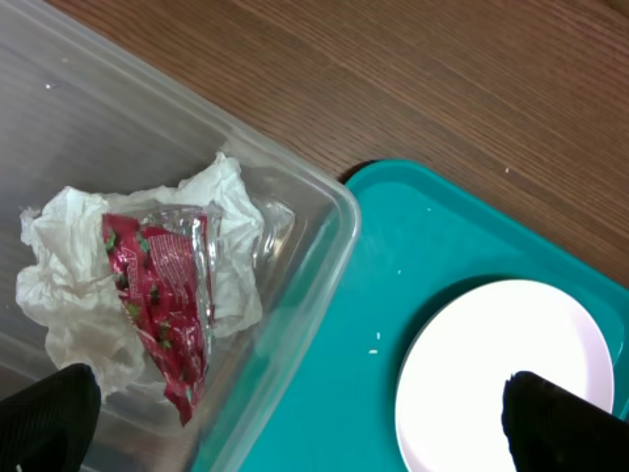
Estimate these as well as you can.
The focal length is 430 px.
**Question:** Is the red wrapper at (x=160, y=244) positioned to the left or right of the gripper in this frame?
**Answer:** left

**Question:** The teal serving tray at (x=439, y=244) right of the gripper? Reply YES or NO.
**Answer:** YES

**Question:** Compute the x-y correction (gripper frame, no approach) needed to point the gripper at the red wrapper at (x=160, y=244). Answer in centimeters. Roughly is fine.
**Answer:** left 8 centimeters, then down 4 centimeters

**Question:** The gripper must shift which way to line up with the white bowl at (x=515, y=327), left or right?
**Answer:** right

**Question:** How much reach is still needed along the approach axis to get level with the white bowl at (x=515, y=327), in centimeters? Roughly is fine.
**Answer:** approximately 20 centimeters

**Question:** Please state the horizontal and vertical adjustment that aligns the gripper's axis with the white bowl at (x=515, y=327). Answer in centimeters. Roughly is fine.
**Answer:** right 17 centimeters, then down 14 centimeters

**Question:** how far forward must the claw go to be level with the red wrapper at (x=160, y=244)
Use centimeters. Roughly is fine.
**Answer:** approximately 14 centimeters

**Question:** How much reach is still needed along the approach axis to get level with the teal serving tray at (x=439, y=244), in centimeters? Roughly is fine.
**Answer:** approximately 22 centimeters

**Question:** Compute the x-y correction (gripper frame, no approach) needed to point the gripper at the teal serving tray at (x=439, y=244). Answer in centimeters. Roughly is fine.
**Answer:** right 11 centimeters, then down 8 centimeters

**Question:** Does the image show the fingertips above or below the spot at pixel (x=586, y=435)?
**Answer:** above

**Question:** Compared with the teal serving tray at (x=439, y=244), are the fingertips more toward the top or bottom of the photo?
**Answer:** bottom

